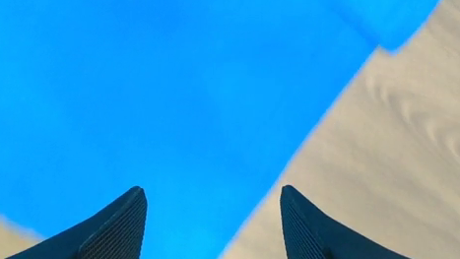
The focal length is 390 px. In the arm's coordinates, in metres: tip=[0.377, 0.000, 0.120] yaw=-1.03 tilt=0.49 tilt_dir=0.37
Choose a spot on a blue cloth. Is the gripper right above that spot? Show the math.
Blue cloth: at (101, 49)
Spot straight below the gripper: (202, 111)
Offset right in the image ≈ -0.057 m
Offset up in the image ≈ 0.040 m
Image right, in the arm's axes = (cos(yaw), sin(yaw)) = (cos(-1.03), sin(-1.03)) = (0.515, -0.857)
Image up, in the arm's axes = (-sin(yaw), cos(yaw)) = (0.857, 0.515)
Move = offset right × image right + offset up × image up = -0.057 × (0.515, -0.857) + 0.040 × (0.857, 0.515) = (0.005, 0.069) m
Target = tip + move = (0.377, 0.000) + (0.005, 0.069) = (0.382, 0.069) m
Distance to move = √(0.005² + 0.069²) = 0.069 m
Lined up (within 0.02 m)? 0.069 ≥ 0.02, so no
